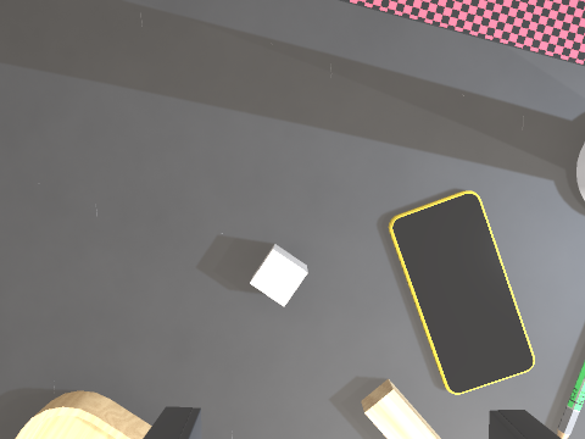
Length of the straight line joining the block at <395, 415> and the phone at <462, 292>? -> About 11.2 centimeters.
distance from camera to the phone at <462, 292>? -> Close to 36.5 centimeters.
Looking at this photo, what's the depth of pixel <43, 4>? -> 35.9 centimeters.
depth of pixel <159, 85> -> Maybe 36.3 centimeters.
